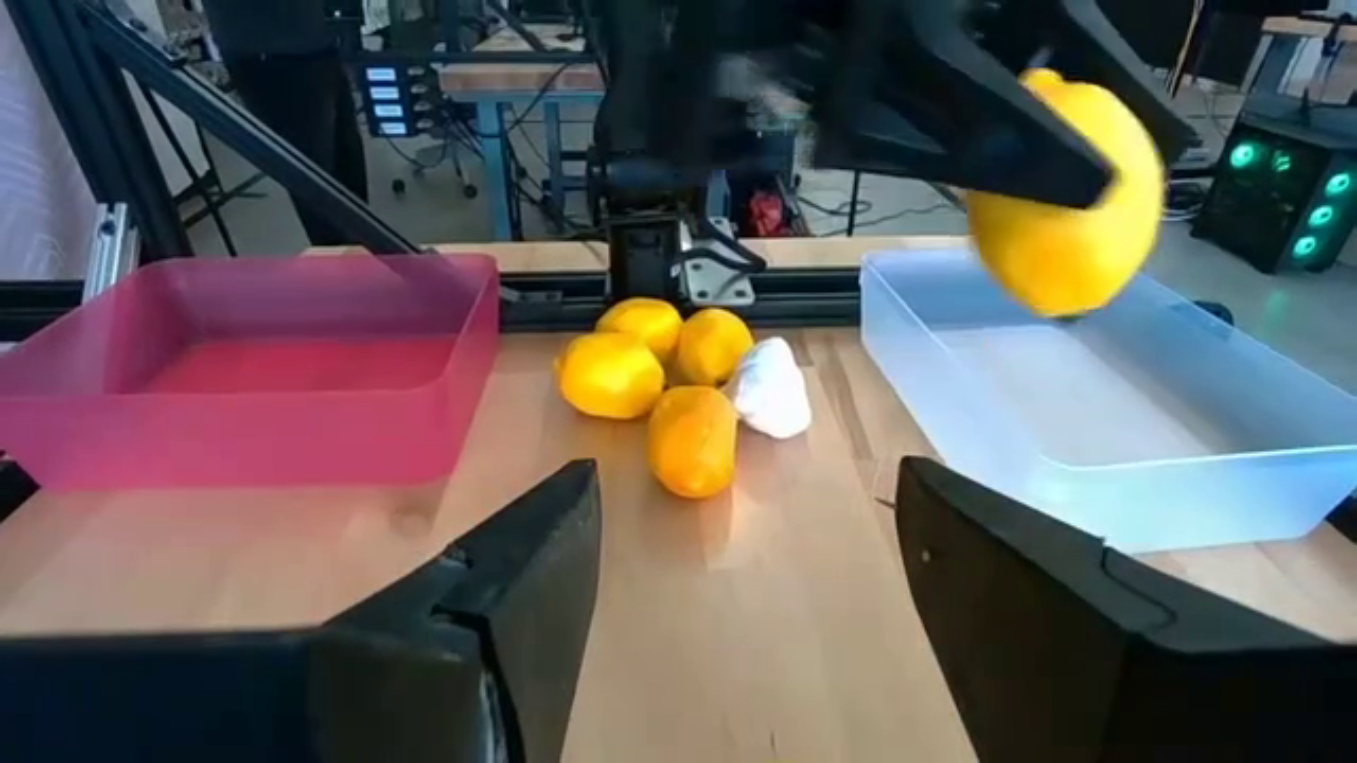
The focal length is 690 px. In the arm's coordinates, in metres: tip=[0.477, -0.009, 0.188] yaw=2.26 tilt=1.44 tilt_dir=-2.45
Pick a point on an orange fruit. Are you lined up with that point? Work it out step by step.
Orange fruit: at (694, 420)
Spot straight below the gripper: below the image
Offset right in the image ≈ 0.000 m
Offset up in the image ≈ 0.228 m
Image right, in the arm's axes = (cos(yaw), sin(yaw)) = (cos(2.26), sin(2.26)) = (-0.636, 0.772)
Image up, in the arm's axes = (-sin(yaw), cos(yaw)) = (-0.772, -0.636)
Move = offset right × image right + offset up × image up = 0.000 × (-0.636, 0.772) + 0.228 × (-0.772, -0.636) = (-0.176, -0.145) m
Goal = tip + move = (0.477, -0.009) + (-0.176, -0.145) = (0.301, -0.154) m
Distance to move = √((-0.176)² + (-0.145)²) = 0.228 m
Lined up (within 0.02 m)? 0.228 ≥ 0.02, so no
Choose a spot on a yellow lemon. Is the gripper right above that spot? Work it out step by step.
Yellow lemon: at (609, 371)
Spot straight below the gripper: below the image
Offset right in the image ≈ -0.050 m
Offset up in the image ≈ 0.289 m
Image right, in the arm's axes = (cos(yaw), sin(yaw)) = (cos(2.26), sin(2.26)) = (-0.636, 0.772)
Image up, in the arm's axes = (-sin(yaw), cos(yaw)) = (-0.772, -0.636)
Move = offset right × image right + offset up × image up = -0.050 × (-0.636, 0.772) + 0.289 × (-0.772, -0.636) = (-0.191, -0.222) m
Goal = tip + move = (0.477, -0.009) + (-0.191, -0.222) = (0.286, -0.231) m
Distance to move = √((-0.191)² + (-0.222)²) = 0.293 m
Lined up (within 0.02 m)? 0.293 ≥ 0.02, so no
